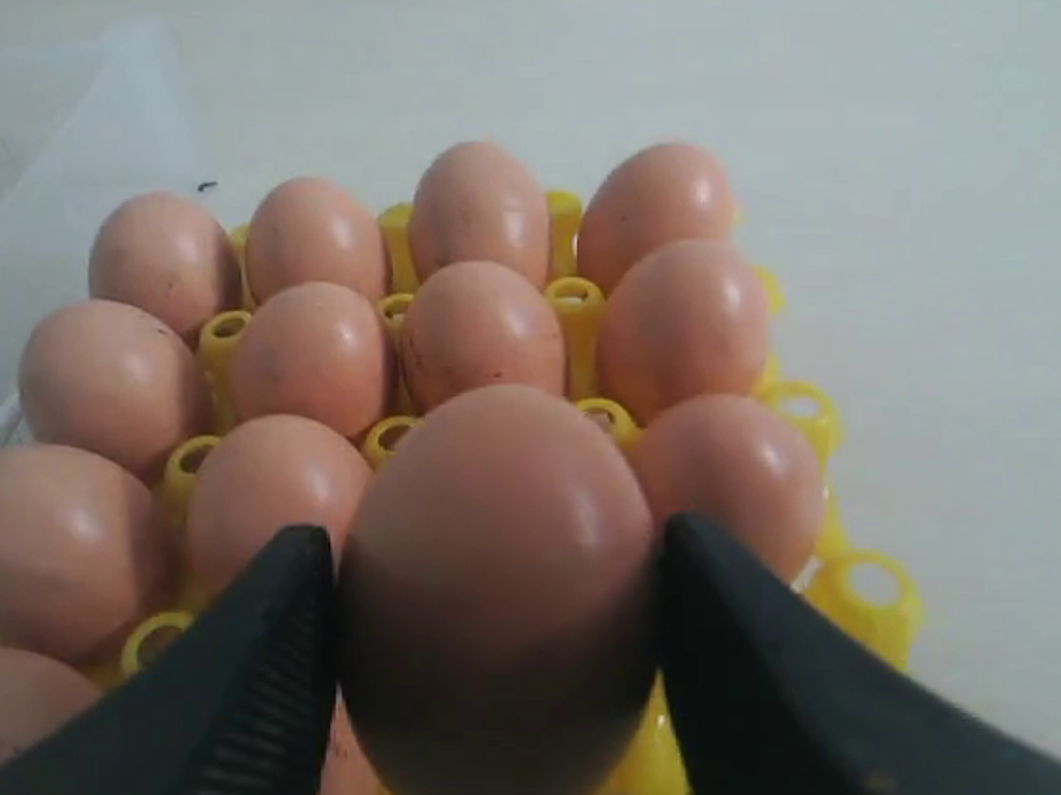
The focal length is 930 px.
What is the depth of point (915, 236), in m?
0.340
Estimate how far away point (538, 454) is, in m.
0.109
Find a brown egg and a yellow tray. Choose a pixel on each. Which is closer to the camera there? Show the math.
Brown egg: at (496, 596), depth ~ 10.2 cm
Yellow tray: at (866, 600), depth ~ 19.4 cm
Comparison: 10.2 < 19.4
Closer: brown egg
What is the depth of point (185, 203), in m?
0.270
